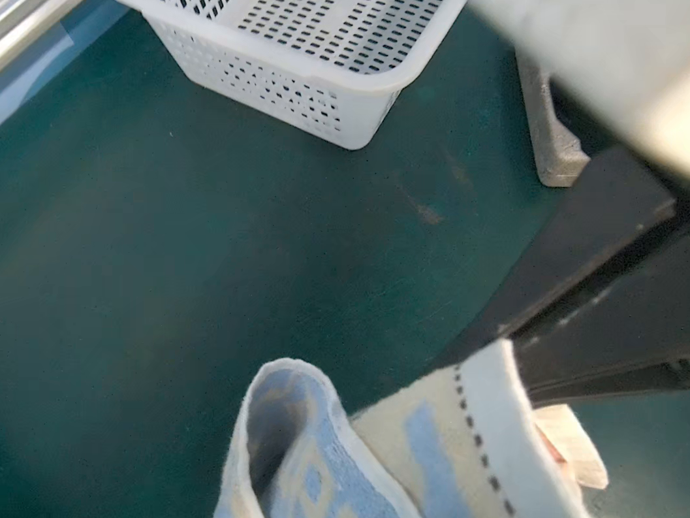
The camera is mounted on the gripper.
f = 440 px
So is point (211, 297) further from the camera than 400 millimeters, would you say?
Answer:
No
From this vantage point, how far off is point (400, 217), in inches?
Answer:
14.7 inches
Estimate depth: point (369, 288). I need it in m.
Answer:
0.345 meters
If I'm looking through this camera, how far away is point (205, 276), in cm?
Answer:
33.9 centimeters
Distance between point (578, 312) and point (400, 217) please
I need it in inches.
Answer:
10.6 inches
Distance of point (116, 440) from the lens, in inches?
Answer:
11.0 inches
